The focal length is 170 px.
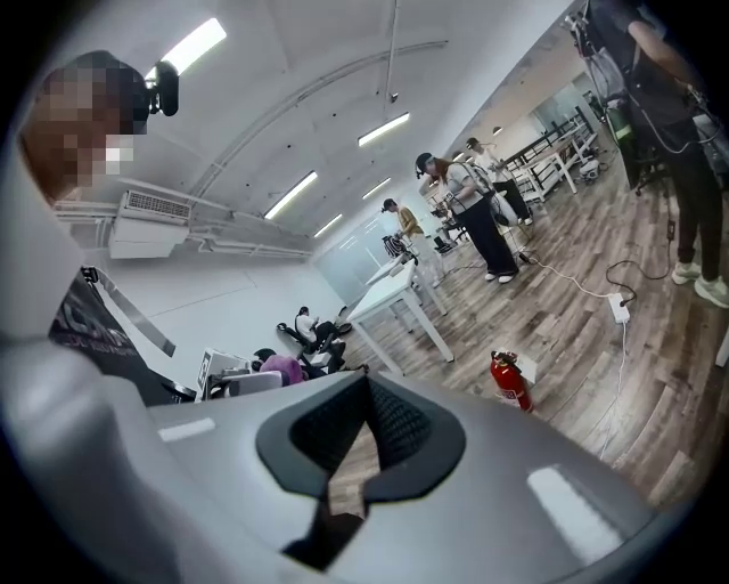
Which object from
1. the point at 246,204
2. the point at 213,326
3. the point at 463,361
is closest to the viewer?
the point at 463,361

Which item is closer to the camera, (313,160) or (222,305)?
(222,305)

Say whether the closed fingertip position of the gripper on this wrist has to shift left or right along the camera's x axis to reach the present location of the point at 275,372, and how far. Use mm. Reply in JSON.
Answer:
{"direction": "left", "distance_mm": 91}

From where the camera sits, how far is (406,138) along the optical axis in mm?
3886

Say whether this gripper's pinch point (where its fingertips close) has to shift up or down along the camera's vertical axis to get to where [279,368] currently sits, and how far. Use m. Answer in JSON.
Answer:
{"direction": "down", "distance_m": 0.036}

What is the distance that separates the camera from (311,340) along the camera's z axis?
3.033 meters

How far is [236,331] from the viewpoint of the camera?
217.9 cm

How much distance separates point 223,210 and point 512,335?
3.661 metres

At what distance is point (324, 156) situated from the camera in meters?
3.277

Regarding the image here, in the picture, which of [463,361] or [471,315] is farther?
[471,315]

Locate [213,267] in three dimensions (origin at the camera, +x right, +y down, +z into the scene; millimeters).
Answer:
(-2729, -357, 2428)

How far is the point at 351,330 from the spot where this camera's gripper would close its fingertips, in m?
3.964

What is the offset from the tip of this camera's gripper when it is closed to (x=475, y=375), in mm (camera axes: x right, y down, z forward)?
(725, 540, 874)

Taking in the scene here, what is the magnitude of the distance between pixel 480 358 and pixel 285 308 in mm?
3672

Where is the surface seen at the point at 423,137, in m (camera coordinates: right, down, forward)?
(1.574, -4.348, 3.941)

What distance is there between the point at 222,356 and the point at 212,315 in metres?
2.699

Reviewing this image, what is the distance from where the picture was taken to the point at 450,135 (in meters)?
3.118

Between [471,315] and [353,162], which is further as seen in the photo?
[353,162]

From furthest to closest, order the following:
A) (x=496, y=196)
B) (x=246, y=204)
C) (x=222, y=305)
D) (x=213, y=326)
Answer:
(x=246, y=204), (x=222, y=305), (x=213, y=326), (x=496, y=196)

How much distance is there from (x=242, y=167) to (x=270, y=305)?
2.590 m

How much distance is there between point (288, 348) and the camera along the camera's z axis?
114.92 inches

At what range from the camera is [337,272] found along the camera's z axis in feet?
18.459

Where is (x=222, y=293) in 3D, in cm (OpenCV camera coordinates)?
(-239.4, 9.7, 233.8)

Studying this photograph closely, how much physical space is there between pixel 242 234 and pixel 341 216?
3.137m

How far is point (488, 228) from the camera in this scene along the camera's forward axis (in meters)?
1.473

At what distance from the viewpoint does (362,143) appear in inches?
99.34

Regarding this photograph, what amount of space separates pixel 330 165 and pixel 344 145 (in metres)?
0.635
